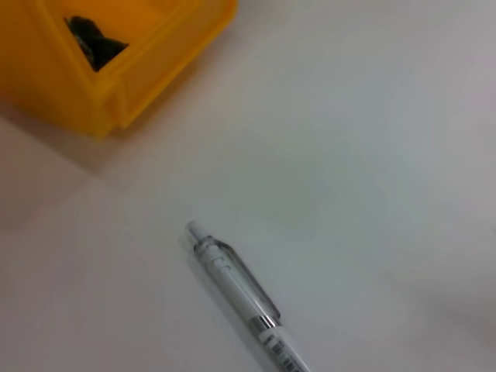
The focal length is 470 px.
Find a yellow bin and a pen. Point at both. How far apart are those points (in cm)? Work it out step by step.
Yellow bin: at (49, 77), depth: about 19.9 cm
Pen: at (218, 257), depth: about 21.6 cm
Gap in the image plane: about 10.5 cm
Depth gap = 21.6 - 19.9 = 1.7 cm
Straight-line distance = sqrt(gap in the image plane^2 + depth gap^2) = sqrt(10.5^2 + 1.7^2) = 10.6 cm
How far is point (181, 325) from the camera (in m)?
0.206
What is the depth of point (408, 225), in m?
0.255
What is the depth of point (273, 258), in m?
0.231
